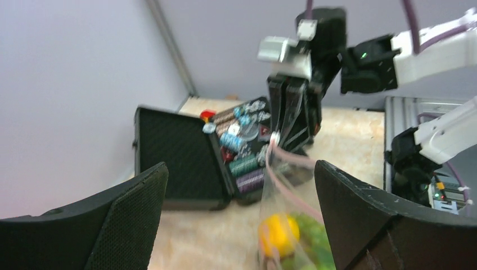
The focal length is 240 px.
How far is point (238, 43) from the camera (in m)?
0.80
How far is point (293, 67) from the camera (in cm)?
31.8
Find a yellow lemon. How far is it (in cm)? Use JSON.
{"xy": [279, 230], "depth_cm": 39.7}
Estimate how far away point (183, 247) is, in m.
0.57
